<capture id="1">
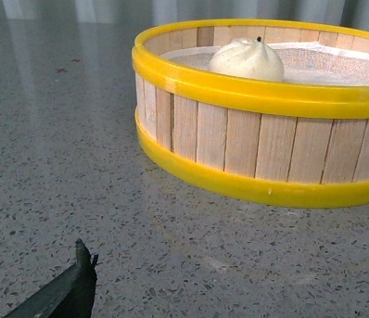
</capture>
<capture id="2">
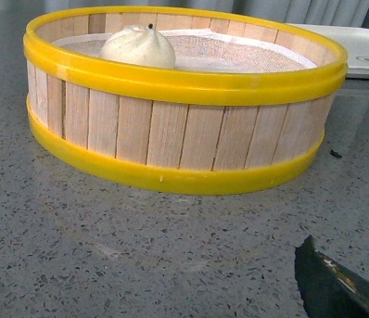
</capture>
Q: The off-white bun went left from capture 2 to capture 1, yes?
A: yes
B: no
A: B: no
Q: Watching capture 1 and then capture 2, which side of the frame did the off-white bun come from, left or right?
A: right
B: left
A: A: right
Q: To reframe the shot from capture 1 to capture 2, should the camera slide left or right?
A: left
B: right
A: B: right
